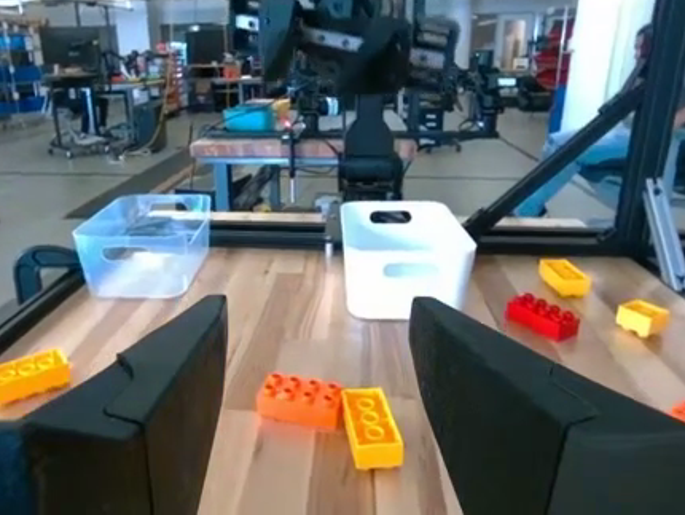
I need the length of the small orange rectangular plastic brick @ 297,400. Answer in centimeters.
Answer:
I'd guess 6.5 centimeters.
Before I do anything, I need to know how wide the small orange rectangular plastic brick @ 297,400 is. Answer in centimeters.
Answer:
Around 3.5 centimeters, I'd say.
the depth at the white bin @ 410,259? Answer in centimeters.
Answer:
Looks like 53.2 centimeters.
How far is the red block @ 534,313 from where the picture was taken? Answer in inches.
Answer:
About 20.9 inches from the camera.
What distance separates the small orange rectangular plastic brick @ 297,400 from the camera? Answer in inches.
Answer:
The depth is 15.9 inches.
